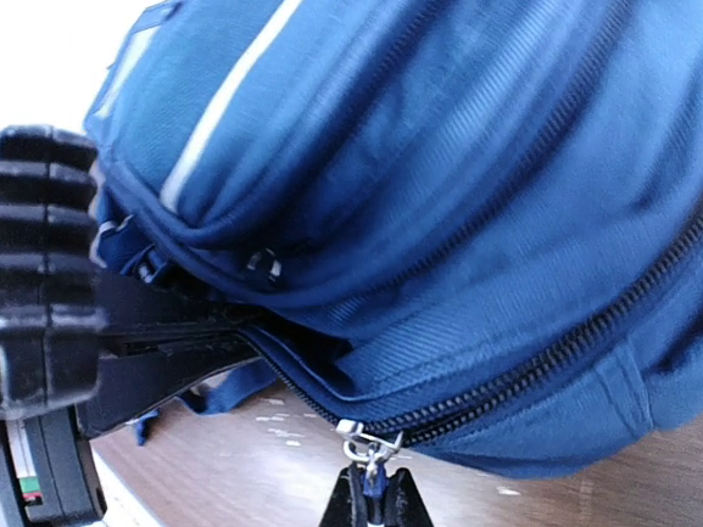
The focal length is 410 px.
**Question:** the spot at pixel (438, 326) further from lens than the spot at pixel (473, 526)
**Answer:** No

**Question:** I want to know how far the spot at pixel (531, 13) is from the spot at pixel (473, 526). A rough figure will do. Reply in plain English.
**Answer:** The spot at pixel (531, 13) and the spot at pixel (473, 526) are 0.18 metres apart.

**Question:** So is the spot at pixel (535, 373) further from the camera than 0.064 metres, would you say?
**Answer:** Yes

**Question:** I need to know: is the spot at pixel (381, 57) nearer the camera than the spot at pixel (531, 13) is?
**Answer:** No

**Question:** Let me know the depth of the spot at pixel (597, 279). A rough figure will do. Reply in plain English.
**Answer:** Seen from the camera, the spot at pixel (597, 279) lies at a depth of 0.09 metres.

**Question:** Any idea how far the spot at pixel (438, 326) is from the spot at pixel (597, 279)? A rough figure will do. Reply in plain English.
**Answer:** Measured point to point, the spot at pixel (438, 326) and the spot at pixel (597, 279) are 0.04 metres apart.

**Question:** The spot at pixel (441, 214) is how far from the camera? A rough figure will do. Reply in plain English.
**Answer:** The distance from the camera to the spot at pixel (441, 214) comes out to 0.10 metres.

